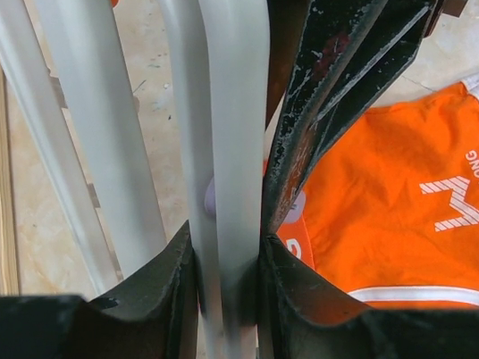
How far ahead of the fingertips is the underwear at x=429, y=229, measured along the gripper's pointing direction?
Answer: ~6.0 cm
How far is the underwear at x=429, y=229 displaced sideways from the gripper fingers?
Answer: 13.5 cm to the right
